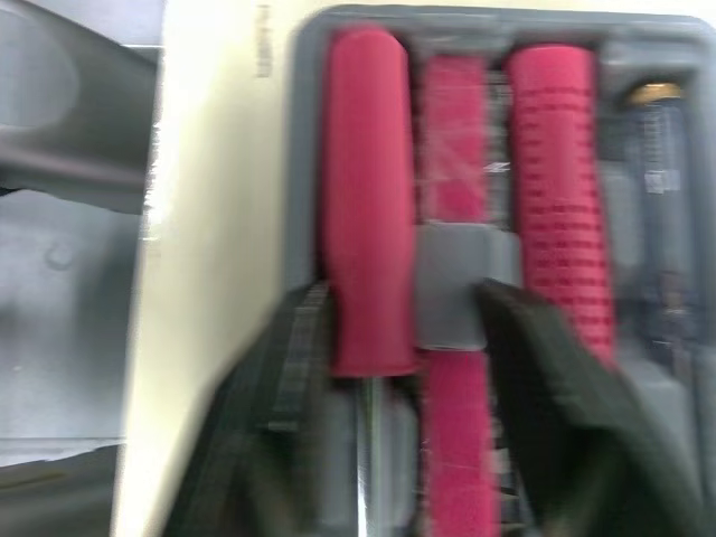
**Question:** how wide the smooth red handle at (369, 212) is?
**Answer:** about 2 centimeters

